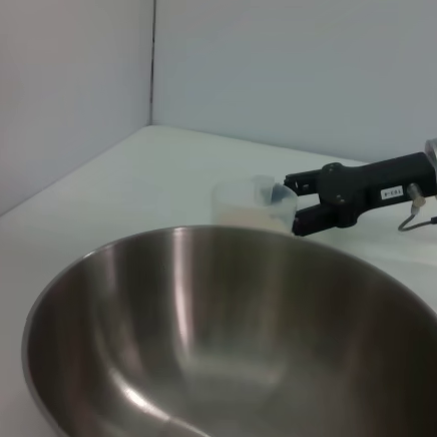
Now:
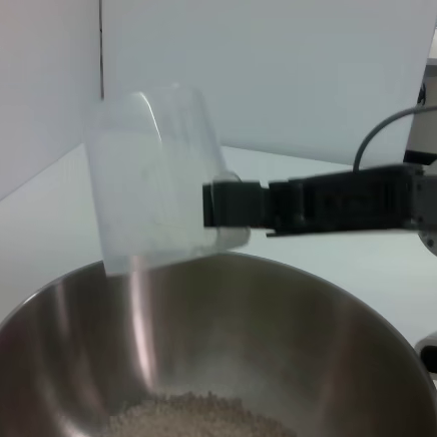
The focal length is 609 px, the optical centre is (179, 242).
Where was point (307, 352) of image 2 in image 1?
[337, 327]
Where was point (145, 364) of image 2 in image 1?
[184, 332]
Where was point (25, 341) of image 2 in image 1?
[78, 296]
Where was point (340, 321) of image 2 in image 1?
[371, 298]
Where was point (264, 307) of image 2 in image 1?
[298, 284]
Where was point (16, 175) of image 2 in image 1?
[66, 164]
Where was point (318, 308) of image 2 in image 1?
[350, 285]
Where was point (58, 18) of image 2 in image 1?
[114, 19]
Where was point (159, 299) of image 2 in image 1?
[200, 271]
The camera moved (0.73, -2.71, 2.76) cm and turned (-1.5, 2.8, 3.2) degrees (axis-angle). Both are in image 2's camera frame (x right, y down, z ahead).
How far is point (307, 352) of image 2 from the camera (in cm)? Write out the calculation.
Same point in image 1: (337, 327)
Lens distortion: small
Without the rotation = (337, 327) rotated by (1.5, -2.8, -3.2) degrees = (309, 302)
Disparity in y = 302 - 352 = -50 px
Pixels from centre = 302 - 242 = 60 px
Depth = (focal length · move down - pixels from centre · move ahead) / disparity = (609 · (-2.71) - 60 · 2.76) / (-50) = (-1650.39 - 165.6) / (-50) = -1815.99 / (-50) = 36.3 cm
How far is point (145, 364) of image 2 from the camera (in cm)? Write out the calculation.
Same point in image 1: (184, 332)
Lens distortion: small
Without the rotation = (184, 332) rotated by (1.5, -2.8, -3.2) degrees = (159, 316)
Disparity in y = 316 - 364 = -48 px
Pixels from centre = 316 - 242 = 74 px
Depth = (focal length · move down - pixels from centre · move ahead) / disparity = (609 · (-2.71) - 74 · 2.76) / (-48) = (-1650.39 - 204.24) / (-48) = -1854.63 / (-48) = 38.6 cm
